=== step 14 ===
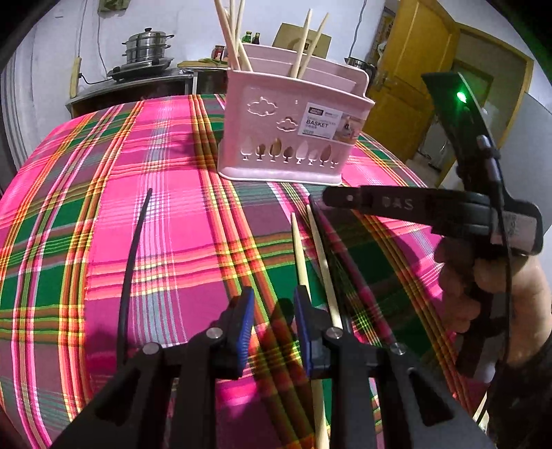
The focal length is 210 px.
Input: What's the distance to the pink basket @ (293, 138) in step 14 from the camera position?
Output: 0.188 metres
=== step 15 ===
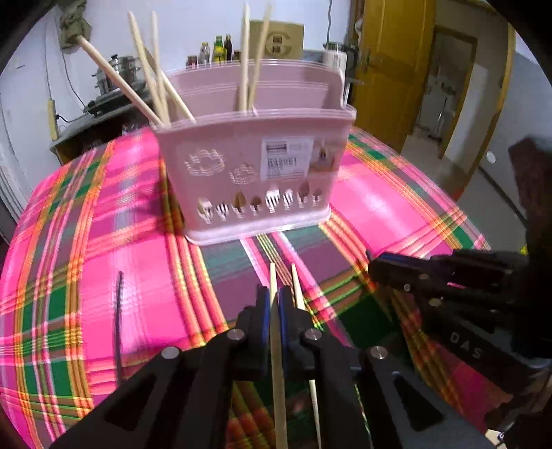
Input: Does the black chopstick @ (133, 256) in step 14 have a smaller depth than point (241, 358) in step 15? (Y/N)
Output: N
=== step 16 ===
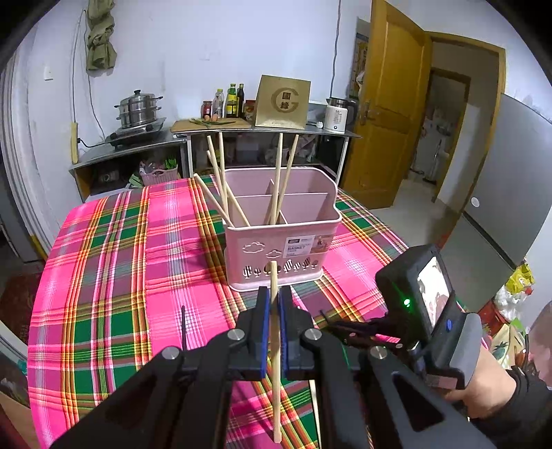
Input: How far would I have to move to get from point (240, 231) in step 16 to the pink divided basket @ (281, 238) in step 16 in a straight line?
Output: 0.051 metres
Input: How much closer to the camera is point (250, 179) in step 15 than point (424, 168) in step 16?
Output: 2.876 metres
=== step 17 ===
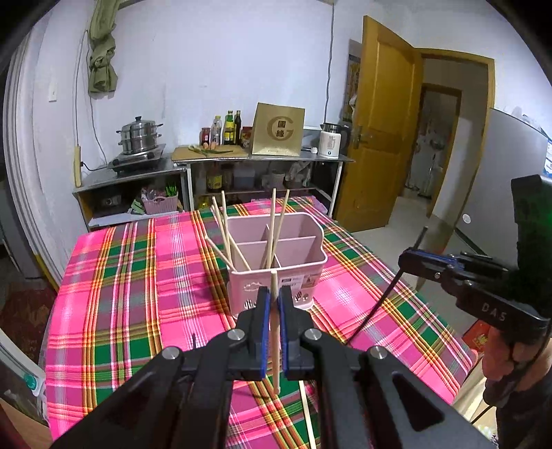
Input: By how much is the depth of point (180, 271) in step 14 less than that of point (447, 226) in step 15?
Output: 0.082 metres
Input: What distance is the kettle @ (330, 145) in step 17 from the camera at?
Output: 1.266 metres
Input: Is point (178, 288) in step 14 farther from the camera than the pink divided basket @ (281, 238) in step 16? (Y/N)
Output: N
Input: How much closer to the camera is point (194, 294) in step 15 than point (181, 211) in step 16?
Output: 0.276 metres
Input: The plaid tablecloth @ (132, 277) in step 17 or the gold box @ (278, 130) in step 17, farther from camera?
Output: the gold box
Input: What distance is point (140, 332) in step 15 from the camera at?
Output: 0.129 metres
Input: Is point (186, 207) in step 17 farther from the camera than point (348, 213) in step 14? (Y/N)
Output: Y
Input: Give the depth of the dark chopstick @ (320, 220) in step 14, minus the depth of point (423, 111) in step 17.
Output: -2.200 metres
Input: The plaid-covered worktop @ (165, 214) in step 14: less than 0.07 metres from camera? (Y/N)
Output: N
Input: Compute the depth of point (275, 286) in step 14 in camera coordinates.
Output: 0.142 metres
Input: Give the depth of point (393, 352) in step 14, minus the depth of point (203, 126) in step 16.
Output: -0.920 metres
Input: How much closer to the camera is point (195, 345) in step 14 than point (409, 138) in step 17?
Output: 1.494 metres
